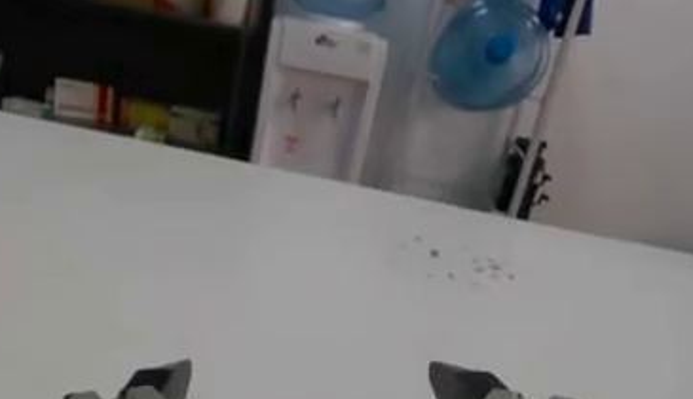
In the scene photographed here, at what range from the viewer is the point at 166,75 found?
6.293ft

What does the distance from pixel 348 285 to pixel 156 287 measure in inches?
5.84

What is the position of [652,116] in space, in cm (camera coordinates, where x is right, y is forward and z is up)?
(89.1, 195.6, 23.9)

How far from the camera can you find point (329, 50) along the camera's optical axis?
1547 mm

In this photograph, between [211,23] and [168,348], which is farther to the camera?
[211,23]

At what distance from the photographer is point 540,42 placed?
152.3cm

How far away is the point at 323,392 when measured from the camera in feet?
1.170

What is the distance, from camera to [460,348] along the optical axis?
17.21 inches

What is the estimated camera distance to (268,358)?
376 millimetres

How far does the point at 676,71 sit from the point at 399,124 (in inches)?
31.30

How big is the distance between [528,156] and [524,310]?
4.034 ft

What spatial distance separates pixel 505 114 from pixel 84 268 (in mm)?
1690

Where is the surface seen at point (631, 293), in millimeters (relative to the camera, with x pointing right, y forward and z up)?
(257, 596, -86)

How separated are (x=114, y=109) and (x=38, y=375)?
1722 millimetres

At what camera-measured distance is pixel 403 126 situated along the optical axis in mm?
1962

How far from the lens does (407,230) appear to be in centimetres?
62.6

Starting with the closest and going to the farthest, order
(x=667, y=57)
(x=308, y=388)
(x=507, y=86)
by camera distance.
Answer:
(x=308, y=388) → (x=507, y=86) → (x=667, y=57)

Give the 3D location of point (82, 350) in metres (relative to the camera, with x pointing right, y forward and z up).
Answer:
(-0.150, 0.341, -0.086)

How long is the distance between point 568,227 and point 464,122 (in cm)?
48.4

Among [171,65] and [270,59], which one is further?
[171,65]

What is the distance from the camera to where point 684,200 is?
80.24 inches

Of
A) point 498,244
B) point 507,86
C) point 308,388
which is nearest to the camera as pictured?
point 308,388

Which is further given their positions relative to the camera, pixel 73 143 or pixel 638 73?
pixel 638 73
